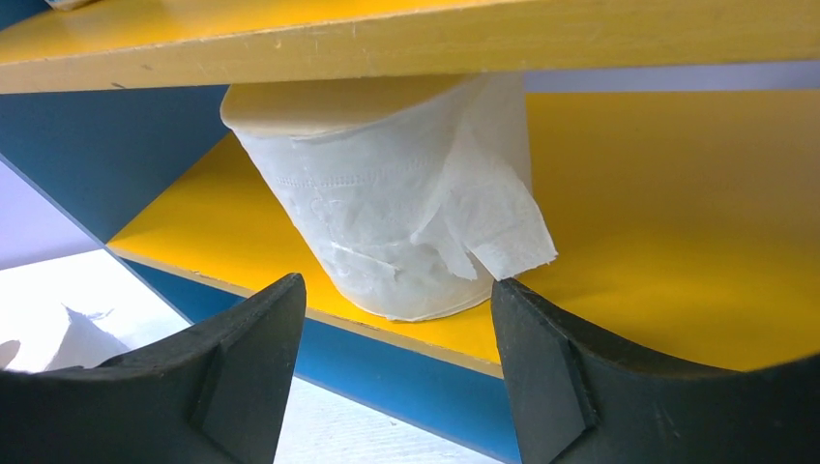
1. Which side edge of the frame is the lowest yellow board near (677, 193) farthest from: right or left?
Left.
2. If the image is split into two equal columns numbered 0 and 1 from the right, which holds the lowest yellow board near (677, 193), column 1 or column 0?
Column 0.
